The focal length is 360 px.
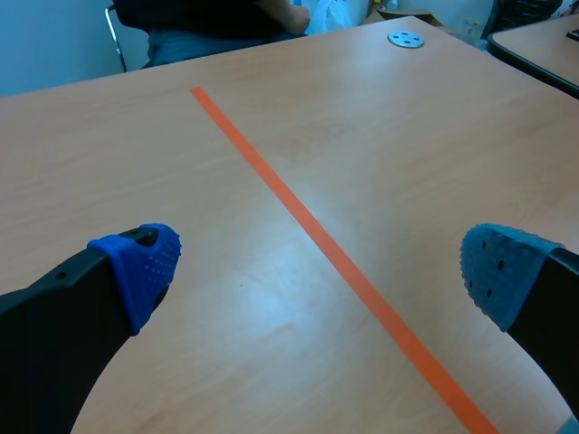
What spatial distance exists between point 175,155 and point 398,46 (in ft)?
1.60

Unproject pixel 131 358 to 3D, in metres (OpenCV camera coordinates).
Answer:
(-0.131, 0.110, 0.288)

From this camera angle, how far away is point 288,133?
1.585ft

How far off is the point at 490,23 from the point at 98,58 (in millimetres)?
1749

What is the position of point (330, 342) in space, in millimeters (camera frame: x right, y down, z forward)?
(33, 102, 307)

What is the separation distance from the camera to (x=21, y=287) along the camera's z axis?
0.32 meters

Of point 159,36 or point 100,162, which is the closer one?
point 100,162

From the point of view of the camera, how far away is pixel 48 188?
1.294 ft

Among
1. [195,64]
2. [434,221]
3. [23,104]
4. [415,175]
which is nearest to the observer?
[434,221]

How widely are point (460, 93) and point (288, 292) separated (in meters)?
0.47

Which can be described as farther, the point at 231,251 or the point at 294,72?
the point at 294,72

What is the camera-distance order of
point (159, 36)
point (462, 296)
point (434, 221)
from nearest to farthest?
point (462, 296) < point (434, 221) < point (159, 36)

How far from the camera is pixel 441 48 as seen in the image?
26.76 inches

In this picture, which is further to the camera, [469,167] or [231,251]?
[469,167]

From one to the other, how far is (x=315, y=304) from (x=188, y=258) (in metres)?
0.13

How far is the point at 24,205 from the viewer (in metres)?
0.38

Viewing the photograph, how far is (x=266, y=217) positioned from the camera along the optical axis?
39.0 centimetres

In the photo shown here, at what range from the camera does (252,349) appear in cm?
29.9

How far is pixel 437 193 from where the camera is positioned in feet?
1.41

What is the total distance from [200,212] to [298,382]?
202 millimetres

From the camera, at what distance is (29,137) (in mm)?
445

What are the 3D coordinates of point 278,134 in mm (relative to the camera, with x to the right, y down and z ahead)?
(-19, -121, 480)

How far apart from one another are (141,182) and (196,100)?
174 mm
